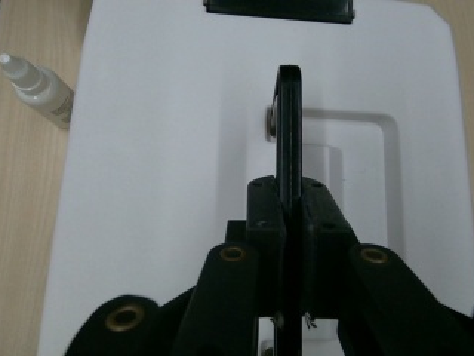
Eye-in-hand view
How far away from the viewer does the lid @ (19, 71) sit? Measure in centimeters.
21cm
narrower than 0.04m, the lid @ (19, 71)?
Yep
